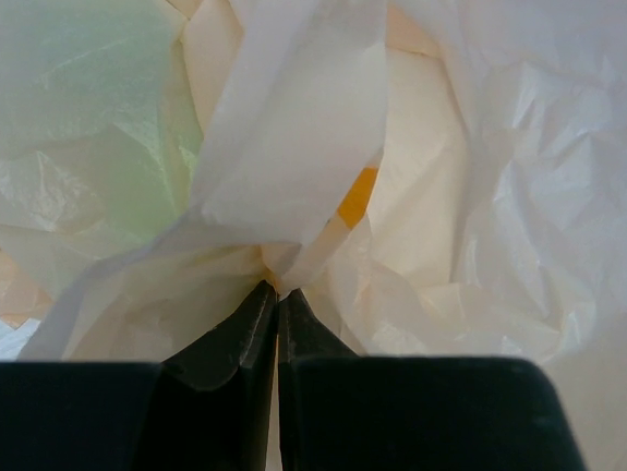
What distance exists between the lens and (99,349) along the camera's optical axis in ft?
0.522

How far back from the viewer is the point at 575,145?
381 mm

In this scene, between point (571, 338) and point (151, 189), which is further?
point (571, 338)

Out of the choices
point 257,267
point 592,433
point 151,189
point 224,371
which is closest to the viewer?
point 224,371

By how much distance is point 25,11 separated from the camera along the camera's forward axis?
20.7cm

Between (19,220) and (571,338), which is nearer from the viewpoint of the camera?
(19,220)

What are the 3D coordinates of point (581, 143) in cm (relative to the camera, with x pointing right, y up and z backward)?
(23.8, 8.2, -38.7)

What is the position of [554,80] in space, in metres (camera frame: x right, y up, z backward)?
(0.221, 0.143, -0.400)

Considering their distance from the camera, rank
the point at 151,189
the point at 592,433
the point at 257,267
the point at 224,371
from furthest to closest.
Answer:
the point at 592,433 → the point at 151,189 → the point at 257,267 → the point at 224,371

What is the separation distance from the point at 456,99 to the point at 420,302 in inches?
6.19

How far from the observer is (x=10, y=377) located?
1.30 inches

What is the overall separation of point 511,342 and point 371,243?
110 mm

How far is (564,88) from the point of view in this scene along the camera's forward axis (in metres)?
0.402

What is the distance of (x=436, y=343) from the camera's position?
25.2cm

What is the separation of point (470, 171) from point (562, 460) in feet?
0.965

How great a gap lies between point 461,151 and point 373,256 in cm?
11.0

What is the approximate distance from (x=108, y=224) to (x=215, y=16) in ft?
0.376

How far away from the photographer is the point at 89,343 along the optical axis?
0.521 feet

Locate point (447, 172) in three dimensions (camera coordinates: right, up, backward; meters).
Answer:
(0.090, 0.042, -0.291)

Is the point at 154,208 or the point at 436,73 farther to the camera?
the point at 436,73

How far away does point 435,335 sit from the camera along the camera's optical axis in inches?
10.06

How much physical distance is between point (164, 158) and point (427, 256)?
166mm

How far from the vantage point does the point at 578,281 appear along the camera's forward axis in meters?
0.317
